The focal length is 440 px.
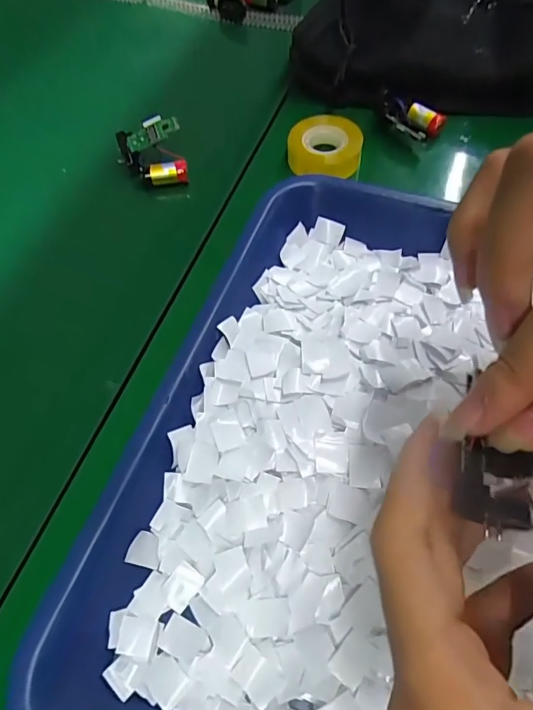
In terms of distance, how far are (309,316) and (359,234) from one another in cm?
8.4

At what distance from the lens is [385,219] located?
0.970ft

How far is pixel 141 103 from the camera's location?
0.506 meters

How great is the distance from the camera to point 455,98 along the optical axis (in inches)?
14.37

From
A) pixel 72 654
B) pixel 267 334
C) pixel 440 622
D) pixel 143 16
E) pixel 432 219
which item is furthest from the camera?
pixel 143 16

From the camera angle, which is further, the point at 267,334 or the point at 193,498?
the point at 267,334

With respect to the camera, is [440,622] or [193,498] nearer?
[440,622]

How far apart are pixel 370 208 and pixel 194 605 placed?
0.840 ft

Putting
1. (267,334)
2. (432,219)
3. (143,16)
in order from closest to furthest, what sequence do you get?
(267,334) → (432,219) → (143,16)

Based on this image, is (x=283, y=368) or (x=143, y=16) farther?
(x=143, y=16)

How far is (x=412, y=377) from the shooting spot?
0.226m

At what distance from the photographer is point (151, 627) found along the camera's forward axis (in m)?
0.205

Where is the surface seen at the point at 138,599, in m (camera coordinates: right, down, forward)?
(-0.060, 0.115, 0.208)

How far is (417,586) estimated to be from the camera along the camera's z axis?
11.4 centimetres

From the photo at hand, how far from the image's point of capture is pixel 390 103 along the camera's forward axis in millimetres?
351

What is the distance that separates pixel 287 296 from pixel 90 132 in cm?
40.4

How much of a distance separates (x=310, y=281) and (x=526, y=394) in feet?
0.576

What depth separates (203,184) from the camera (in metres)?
0.563

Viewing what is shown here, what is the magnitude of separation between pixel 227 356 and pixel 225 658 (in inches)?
5.70

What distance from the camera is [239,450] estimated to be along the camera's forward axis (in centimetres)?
22.5

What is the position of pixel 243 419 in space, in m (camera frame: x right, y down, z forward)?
(-0.012, 0.034, 0.233)

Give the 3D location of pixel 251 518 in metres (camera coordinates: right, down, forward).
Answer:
(-0.008, 0.081, 0.219)

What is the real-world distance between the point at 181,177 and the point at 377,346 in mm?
217
